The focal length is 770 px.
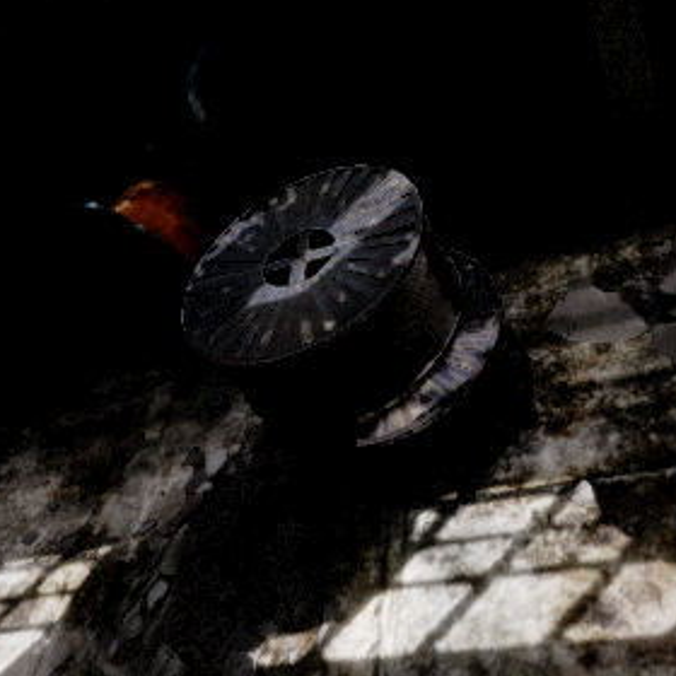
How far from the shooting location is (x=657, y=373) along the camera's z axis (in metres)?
5.93

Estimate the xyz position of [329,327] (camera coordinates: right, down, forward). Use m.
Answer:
(-0.03, -0.07, 5.29)

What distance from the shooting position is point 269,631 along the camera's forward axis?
240 inches

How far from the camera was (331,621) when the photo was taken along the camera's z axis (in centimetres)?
591

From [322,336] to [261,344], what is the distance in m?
0.50

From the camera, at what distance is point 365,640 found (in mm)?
5671

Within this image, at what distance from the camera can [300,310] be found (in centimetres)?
558

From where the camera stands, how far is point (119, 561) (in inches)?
290

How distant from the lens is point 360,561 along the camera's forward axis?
241 inches

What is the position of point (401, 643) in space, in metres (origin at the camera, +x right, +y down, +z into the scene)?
(0.48, 2.19, 5.52)

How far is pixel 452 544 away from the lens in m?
5.83

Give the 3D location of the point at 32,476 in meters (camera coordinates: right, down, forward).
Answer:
(-3.33, 1.54, 8.84)

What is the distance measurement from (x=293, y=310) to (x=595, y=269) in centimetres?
301

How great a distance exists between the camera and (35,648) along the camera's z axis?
717 cm
